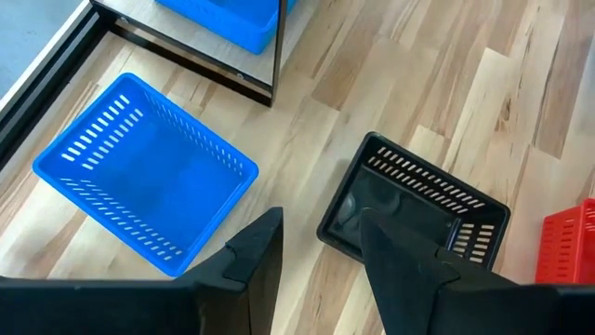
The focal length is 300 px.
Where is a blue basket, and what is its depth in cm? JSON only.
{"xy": [145, 168], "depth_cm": 30.7}
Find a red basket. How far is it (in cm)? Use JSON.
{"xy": [567, 249], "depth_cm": 29.7}
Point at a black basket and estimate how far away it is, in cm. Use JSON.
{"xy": [393, 182], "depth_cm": 33.4}
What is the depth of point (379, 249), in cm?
8.6
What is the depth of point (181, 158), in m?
0.314
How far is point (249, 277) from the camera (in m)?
0.059
